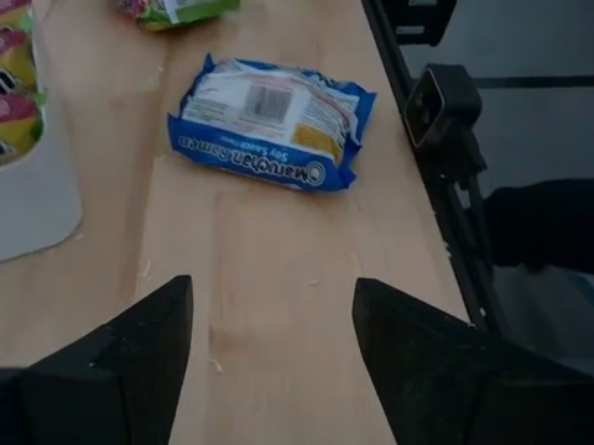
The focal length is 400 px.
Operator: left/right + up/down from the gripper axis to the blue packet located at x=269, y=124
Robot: right by 0.8 cm, up by 2.8 cm
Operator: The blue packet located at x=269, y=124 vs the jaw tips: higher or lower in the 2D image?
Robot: higher
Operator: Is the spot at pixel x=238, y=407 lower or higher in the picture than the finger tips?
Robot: lower
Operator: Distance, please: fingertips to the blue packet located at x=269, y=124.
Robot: 18.6 cm
